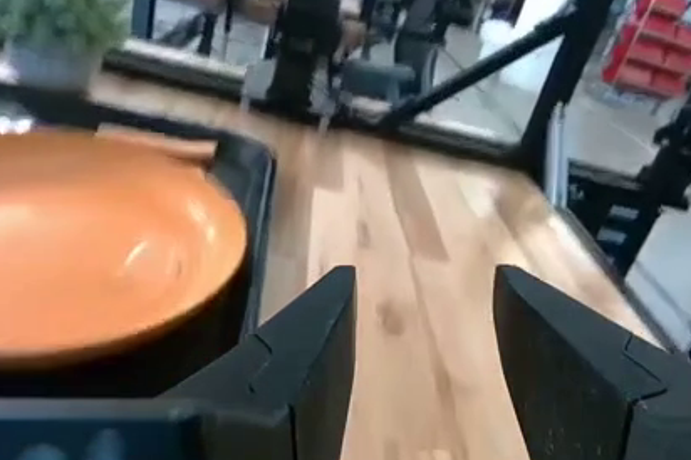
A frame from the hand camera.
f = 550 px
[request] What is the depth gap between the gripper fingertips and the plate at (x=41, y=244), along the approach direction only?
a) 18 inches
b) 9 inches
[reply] b
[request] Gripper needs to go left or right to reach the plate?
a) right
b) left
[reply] b
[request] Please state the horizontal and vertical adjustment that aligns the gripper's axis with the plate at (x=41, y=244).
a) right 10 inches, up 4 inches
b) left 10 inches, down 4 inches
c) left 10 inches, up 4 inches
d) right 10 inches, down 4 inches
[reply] b
